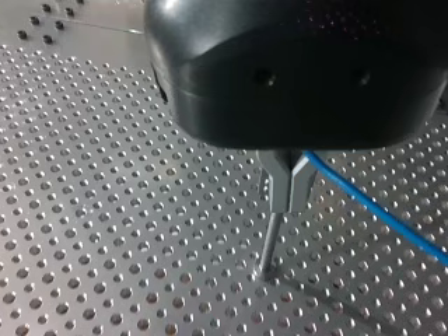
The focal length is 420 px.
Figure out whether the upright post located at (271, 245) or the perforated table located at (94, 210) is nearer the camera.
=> the upright post
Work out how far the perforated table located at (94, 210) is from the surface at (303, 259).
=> 18.1 cm
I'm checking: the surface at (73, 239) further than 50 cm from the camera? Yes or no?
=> no
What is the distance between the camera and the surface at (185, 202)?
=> 38.0 cm
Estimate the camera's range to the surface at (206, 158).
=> 41.2 cm
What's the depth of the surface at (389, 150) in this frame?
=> 42.8 cm
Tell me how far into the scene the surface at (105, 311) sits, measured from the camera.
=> 31.6 cm
